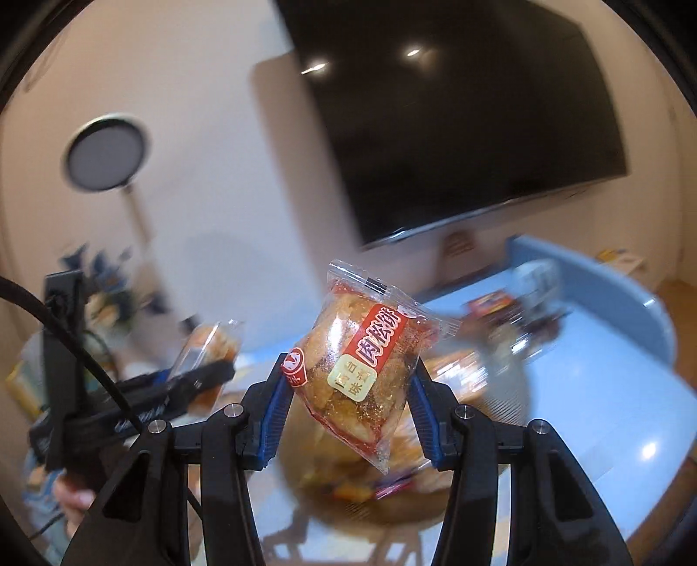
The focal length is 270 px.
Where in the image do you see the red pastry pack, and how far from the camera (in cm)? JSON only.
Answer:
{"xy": [363, 370], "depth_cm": 10.2}

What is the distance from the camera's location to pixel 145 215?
412 millimetres

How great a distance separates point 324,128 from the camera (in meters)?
0.335

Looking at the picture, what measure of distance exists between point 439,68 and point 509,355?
0.444 metres

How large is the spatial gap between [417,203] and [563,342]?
30.5 centimetres

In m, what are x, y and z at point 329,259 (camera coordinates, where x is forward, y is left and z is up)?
(0.505, 0.031, 0.059)

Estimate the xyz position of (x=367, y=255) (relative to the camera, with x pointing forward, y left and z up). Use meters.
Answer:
(0.512, -0.039, 0.066)

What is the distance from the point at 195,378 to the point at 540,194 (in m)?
0.591

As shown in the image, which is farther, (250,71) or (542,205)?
(542,205)

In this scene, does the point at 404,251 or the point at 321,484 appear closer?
the point at 321,484

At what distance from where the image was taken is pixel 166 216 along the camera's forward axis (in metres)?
0.423

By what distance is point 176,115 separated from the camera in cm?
35.3

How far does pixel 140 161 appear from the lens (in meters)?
0.318

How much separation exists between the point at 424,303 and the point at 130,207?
1.927ft

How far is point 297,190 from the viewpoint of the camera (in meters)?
0.448

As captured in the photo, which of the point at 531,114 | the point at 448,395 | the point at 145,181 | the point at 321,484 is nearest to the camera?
the point at 448,395

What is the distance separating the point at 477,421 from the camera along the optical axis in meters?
0.072

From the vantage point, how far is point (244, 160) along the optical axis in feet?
1.359
